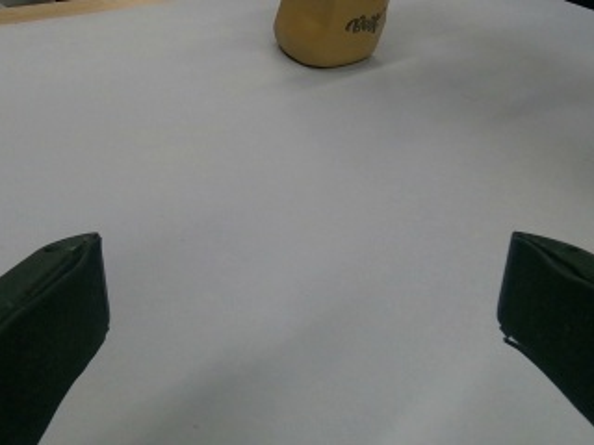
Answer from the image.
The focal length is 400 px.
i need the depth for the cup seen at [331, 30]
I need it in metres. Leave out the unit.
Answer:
0.284
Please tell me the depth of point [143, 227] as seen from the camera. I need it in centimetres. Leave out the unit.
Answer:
17.2
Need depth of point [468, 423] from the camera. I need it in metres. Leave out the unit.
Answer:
0.137
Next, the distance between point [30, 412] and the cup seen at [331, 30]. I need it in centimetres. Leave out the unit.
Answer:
28.6
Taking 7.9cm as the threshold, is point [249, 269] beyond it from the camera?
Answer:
Yes
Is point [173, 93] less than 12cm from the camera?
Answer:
No
